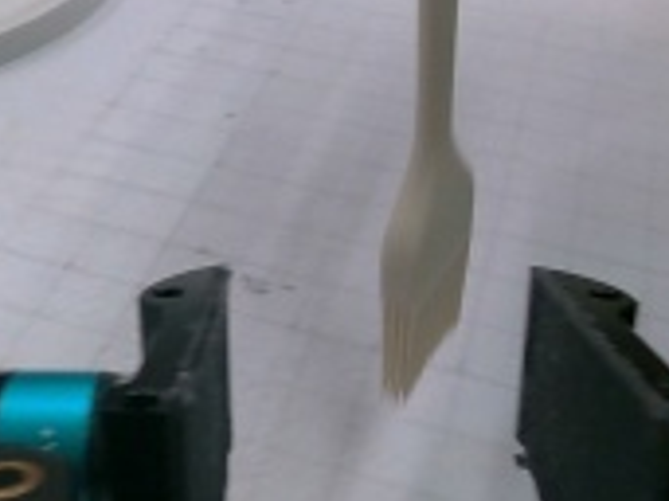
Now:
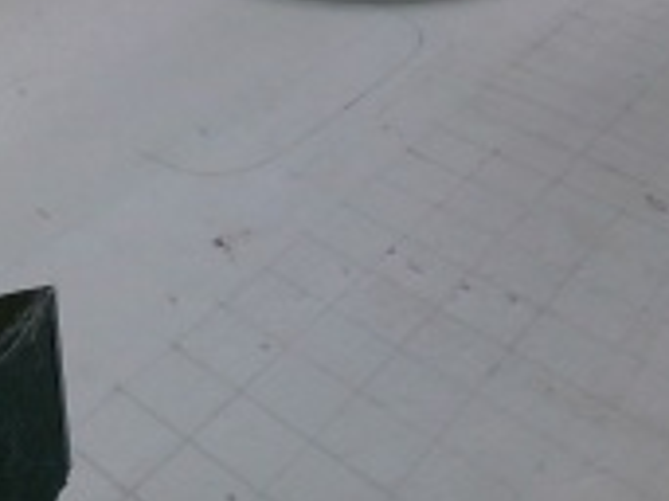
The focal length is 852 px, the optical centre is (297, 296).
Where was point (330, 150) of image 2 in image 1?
out of view
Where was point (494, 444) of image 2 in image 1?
out of view
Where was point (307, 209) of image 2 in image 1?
out of view
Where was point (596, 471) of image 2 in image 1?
out of view
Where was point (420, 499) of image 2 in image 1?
out of view
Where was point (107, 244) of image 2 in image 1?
out of view
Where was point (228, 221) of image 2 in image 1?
out of view
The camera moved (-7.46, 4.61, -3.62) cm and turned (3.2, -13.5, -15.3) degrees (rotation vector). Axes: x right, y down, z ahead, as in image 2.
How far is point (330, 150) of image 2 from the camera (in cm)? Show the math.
Match in image 1: out of view, so can't triangulate
Depth: about 29.5 cm
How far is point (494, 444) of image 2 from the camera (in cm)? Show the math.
Match in image 1: out of view, so can't triangulate
Depth: about 21.2 cm
